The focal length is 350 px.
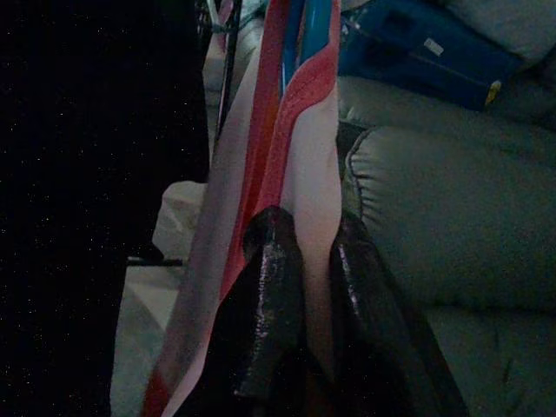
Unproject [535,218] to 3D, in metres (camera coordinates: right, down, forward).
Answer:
(0.371, 0.020, 0.506)

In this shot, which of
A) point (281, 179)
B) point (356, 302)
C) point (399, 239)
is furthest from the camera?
point (399, 239)

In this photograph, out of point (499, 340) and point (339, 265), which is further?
point (499, 340)

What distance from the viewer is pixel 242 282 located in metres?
0.07

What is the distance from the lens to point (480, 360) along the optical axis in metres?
0.46

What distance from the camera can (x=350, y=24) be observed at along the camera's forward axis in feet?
2.15

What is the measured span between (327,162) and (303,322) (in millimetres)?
40

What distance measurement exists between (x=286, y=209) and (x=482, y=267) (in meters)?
0.48

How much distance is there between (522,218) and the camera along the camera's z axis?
49.7 centimetres

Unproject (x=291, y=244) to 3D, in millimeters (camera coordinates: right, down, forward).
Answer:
(3, 8, 73)

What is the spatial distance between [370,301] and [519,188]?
22.66 inches

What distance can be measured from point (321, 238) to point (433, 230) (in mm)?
417

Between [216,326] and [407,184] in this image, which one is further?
[407,184]

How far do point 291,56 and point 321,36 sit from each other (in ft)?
0.07

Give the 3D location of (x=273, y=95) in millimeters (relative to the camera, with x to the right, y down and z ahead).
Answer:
(-2, -40, 131)

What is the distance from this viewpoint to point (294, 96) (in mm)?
92

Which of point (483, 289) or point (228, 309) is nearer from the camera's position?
point (228, 309)

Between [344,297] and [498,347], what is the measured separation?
21.26 inches

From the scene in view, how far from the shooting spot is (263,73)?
135 mm

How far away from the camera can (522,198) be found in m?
0.51

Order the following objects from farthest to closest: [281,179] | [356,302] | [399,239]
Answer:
[399,239]
[281,179]
[356,302]

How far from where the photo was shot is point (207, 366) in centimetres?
5.8

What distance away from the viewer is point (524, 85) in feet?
2.81
